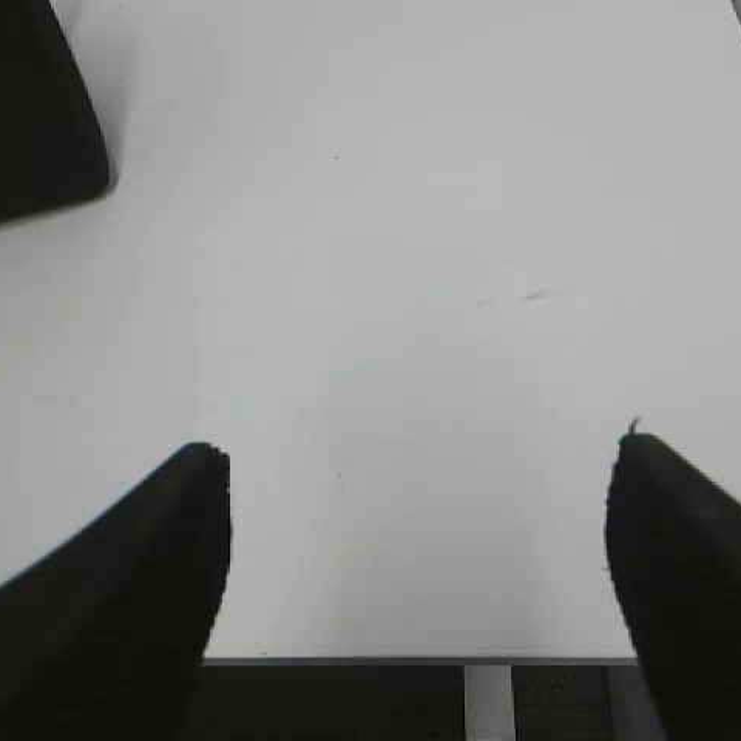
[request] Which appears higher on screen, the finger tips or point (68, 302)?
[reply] Point (68, 302).
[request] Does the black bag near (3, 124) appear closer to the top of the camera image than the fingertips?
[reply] Yes.
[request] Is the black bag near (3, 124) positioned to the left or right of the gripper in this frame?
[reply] Left.
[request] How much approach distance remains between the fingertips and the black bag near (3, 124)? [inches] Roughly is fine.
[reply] 11 inches.
